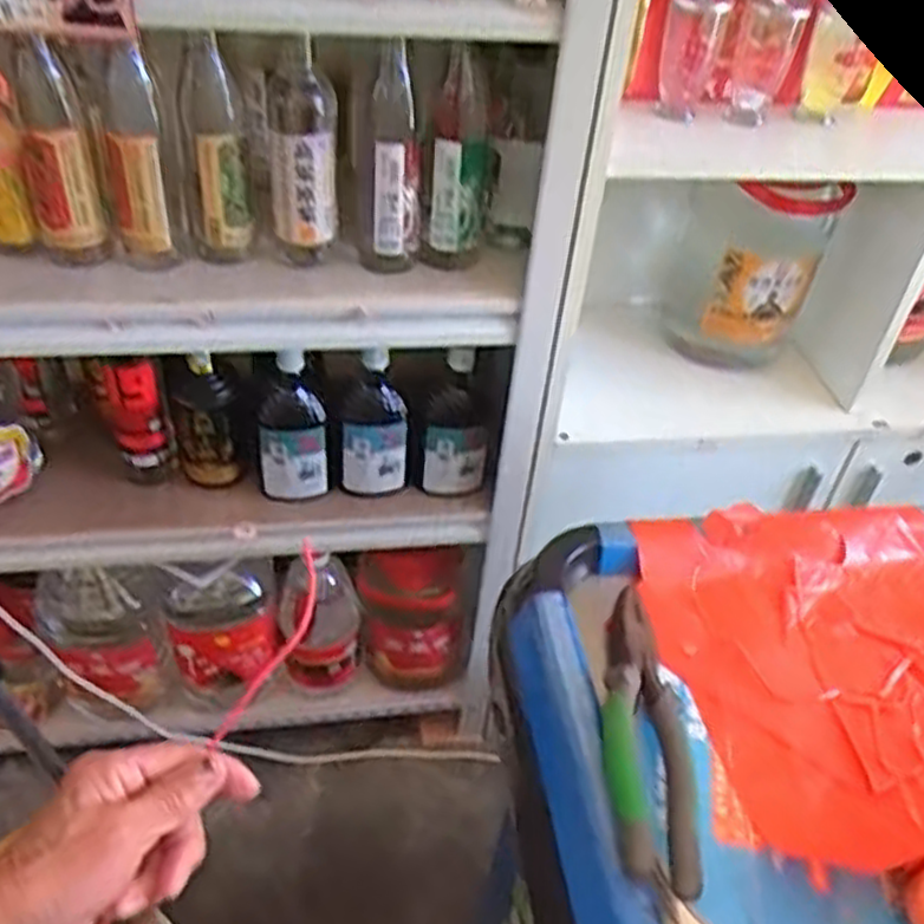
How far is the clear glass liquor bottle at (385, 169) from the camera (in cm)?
85.0
